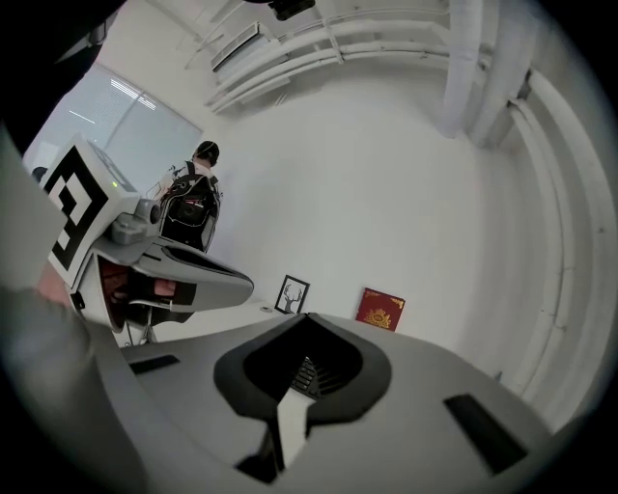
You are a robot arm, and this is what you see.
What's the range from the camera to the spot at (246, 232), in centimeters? 102.7 centimeters
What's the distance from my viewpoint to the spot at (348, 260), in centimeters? 69.1 centimeters
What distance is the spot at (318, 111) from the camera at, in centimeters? 99.5 centimeters
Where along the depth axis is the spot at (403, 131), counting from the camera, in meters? 0.668 meters
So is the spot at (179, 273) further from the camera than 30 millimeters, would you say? yes
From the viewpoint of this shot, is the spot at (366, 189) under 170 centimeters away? yes
